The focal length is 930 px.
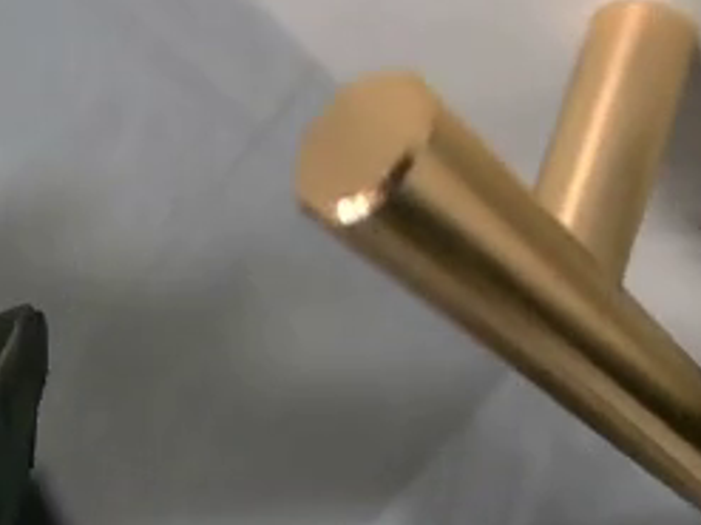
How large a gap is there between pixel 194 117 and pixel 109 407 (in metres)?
0.25

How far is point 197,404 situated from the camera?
2.486 feet

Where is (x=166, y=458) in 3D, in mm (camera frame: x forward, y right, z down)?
(776, -157, 166)

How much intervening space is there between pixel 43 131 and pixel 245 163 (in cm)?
13.7

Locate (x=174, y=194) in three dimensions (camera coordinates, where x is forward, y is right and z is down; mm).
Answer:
(649, -122, -46)

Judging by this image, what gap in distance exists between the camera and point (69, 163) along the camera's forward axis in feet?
1.99

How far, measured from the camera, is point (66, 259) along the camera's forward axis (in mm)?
642

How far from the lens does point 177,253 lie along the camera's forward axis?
67.5 centimetres

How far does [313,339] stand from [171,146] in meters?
0.22

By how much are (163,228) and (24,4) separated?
17.6 centimetres

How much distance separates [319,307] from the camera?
752 millimetres

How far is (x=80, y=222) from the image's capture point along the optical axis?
630mm

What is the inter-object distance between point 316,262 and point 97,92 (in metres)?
0.22

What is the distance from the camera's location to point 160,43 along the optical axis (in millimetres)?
590

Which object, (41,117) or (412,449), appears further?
(412,449)

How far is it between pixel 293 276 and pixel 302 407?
139 mm

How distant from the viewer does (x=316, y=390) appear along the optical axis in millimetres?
799

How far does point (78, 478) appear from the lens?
0.75 meters

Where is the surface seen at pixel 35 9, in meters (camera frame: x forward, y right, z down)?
(0.550, -0.183, -0.145)
